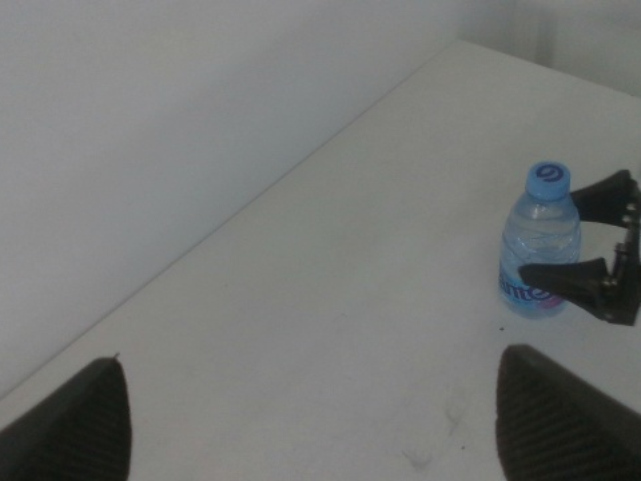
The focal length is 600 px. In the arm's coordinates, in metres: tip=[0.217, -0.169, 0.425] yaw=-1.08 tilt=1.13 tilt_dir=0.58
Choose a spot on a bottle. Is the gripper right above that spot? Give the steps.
Bottle: pixel (541, 235)
Going straight down, the gripper lands: below the image
Offset right in the image: about 0.137 m
Offset up in the image: about 0.268 m
Image right, in the arm's axes = (cos(yaw), sin(yaw)) = (cos(-1.08), sin(-1.08)) = (0.471, -0.882)
Image up, in the arm's axes = (-sin(yaw), cos(yaw)) = (0.882, 0.471)
Move = offset right * image right + offset up * image up = 0.137 * (0.471, -0.882) + 0.268 * (0.882, 0.471) = (0.301, 0.005) m
Goal = tip + move = (0.217, -0.169) + (0.301, 0.005) = (0.518, -0.164) m
Distance to move = sqrt(0.301^2 + 0.005^2) = 0.301 m
Lined up (within 0.02 m)? 0.301 >= 0.02, so no
